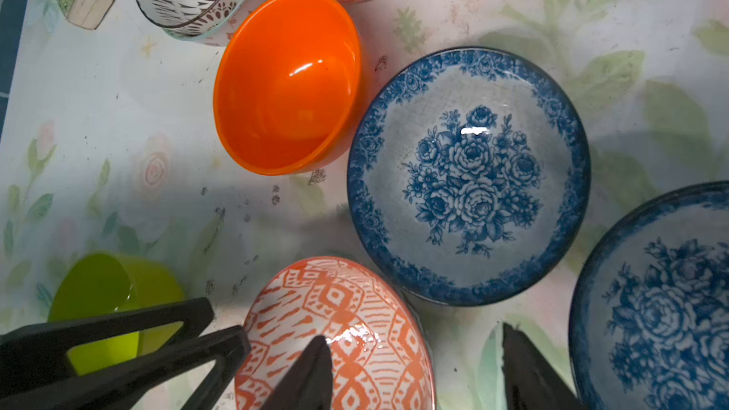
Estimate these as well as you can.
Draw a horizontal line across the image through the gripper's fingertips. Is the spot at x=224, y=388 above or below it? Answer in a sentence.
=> In the image, the spot at x=224, y=388 is below the gripper's fingertips.
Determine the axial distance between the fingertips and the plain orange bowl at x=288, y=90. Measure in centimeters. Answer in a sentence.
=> Along the gripper's pointing direction, the plain orange bowl at x=288, y=90 lies ahead of the fingertips by 17.4 cm.
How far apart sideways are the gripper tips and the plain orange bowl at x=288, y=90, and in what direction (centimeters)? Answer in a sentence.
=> The TCP must translate sideways to align with the plain orange bowl at x=288, y=90, by 9.2 cm left.
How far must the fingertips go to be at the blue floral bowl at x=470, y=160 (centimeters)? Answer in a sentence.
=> The blue floral bowl at x=470, y=160 lies roughly 12.0 cm from the fingertips.
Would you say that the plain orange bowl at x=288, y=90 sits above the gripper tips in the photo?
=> Yes.
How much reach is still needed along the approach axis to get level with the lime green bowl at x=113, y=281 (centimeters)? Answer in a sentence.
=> Depth-wise, along the approach, the lime green bowl at x=113, y=281 lies in front of the fingers by 13.2 cm.
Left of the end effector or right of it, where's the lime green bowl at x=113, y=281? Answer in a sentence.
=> The side of the gripper that the lime green bowl at x=113, y=281 is on is the left.
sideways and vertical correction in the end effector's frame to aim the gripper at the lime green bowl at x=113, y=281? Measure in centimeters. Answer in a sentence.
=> The sideways and vertical offset from the gripper's axis to the lime green bowl at x=113, y=281 is 24.7 cm left and 11.3 cm down.
